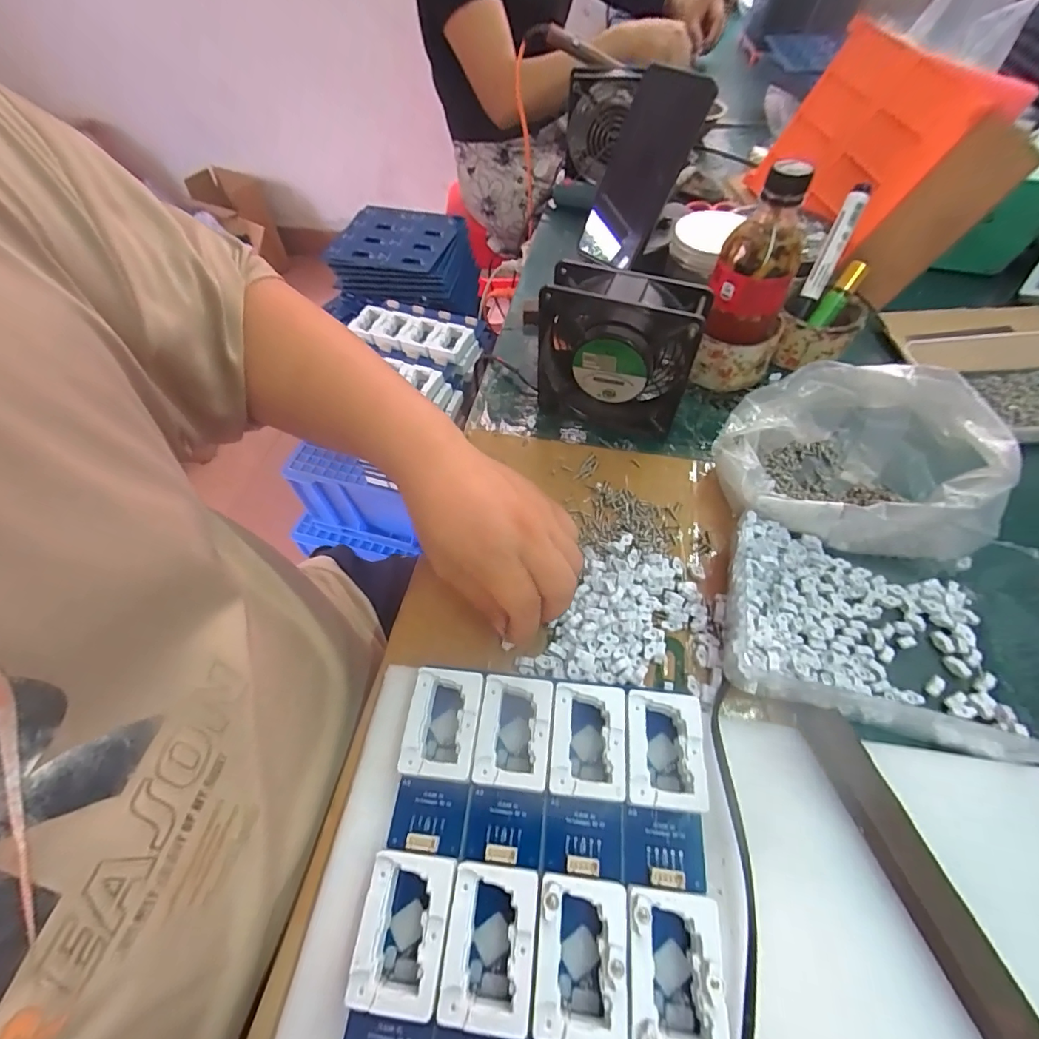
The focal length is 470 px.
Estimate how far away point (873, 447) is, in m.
0.303
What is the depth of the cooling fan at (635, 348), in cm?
38.9
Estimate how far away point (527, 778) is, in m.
0.250
